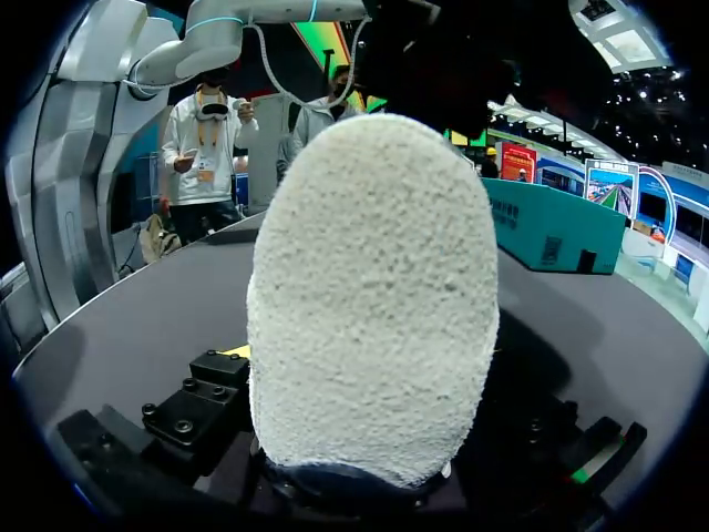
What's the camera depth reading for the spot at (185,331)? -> 153 mm
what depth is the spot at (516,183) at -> 362 mm
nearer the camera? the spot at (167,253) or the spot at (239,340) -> the spot at (239,340)
